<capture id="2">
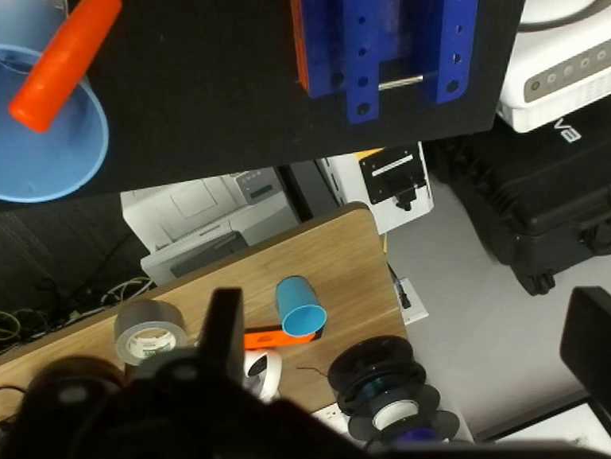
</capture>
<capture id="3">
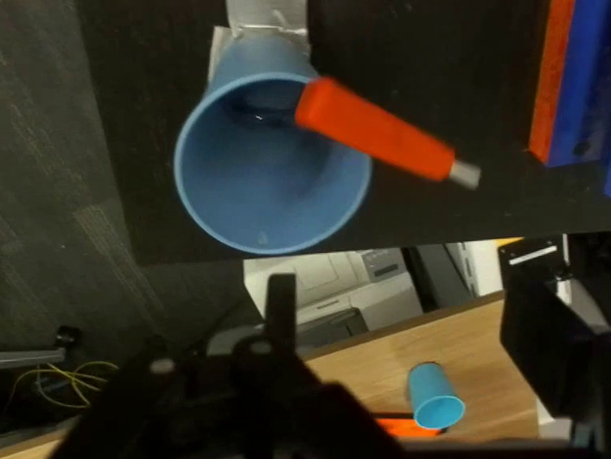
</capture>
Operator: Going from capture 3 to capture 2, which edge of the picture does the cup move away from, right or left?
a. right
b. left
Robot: a
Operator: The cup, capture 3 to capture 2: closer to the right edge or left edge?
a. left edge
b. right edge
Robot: a
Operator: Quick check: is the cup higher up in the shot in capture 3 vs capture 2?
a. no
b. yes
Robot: a
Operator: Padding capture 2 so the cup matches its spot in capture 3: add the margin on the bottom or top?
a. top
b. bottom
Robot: a
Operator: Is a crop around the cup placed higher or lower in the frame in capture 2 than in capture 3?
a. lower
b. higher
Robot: b
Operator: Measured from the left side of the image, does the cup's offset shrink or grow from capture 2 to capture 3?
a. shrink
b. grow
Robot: b
